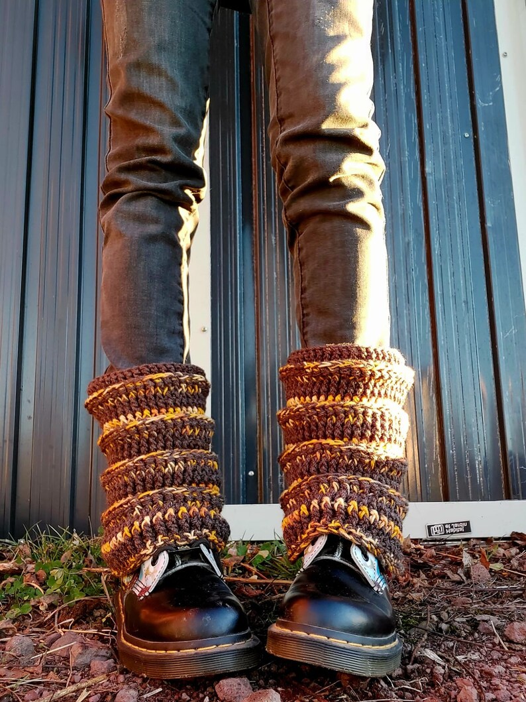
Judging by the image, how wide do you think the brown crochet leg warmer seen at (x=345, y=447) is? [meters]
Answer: 0.112
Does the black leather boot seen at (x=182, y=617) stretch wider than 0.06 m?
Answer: yes
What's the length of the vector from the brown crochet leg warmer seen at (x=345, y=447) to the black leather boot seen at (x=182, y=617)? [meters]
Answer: 0.201
